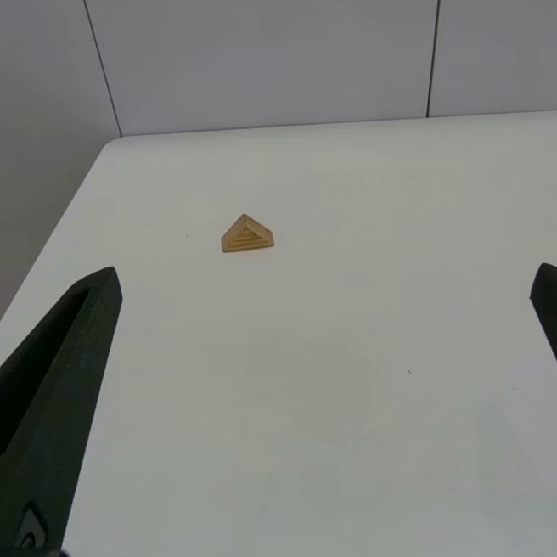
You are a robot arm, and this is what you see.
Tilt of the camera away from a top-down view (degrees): 52
